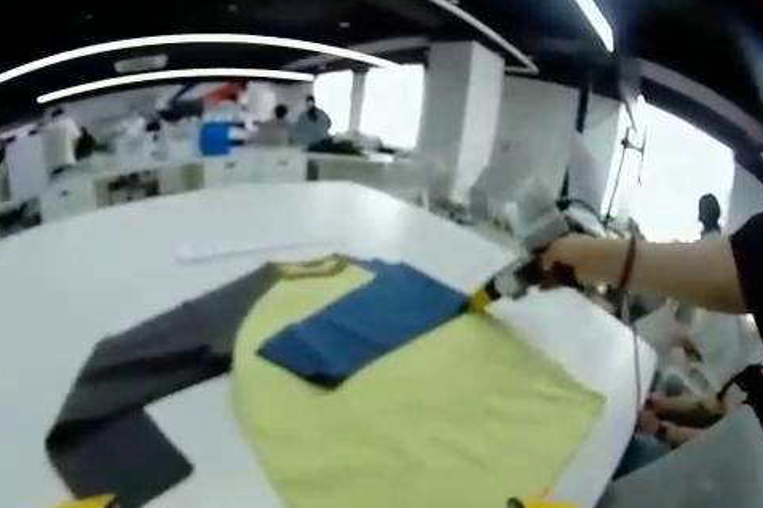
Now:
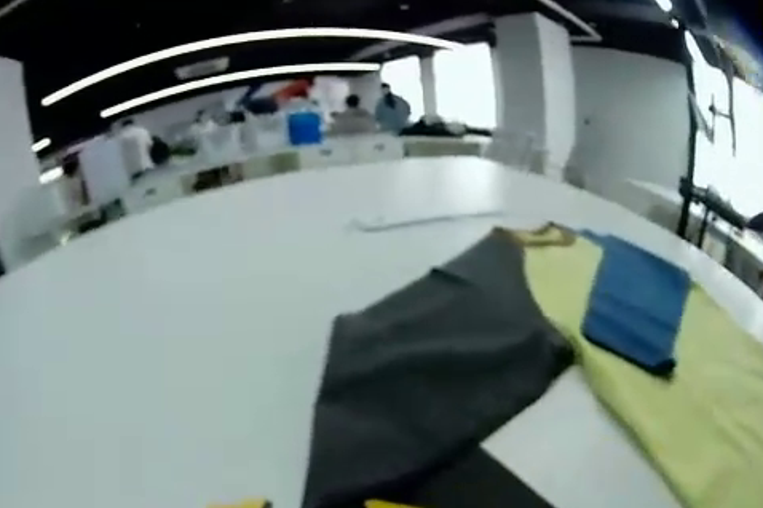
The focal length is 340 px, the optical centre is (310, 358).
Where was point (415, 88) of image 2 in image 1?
[344, 102]
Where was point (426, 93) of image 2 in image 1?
[354, 108]
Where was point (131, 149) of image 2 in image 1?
[56, 143]
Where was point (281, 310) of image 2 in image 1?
[87, 327]
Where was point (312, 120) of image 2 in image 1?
[222, 132]
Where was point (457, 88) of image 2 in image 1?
[385, 105]
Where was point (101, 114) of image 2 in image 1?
[38, 99]
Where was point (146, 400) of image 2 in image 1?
[9, 376]
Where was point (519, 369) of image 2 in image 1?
[188, 369]
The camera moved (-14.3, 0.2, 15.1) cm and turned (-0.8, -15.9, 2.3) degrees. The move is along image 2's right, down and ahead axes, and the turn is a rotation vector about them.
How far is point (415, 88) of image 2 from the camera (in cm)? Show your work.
In image 1: (344, 102)
Lens distortion: too large to triangulate
Depth by eye ≈ 427.0 cm
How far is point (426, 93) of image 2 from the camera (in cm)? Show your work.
In image 1: (354, 108)
Lens distortion: too large to triangulate
Depth by eye ≈ 421.0 cm
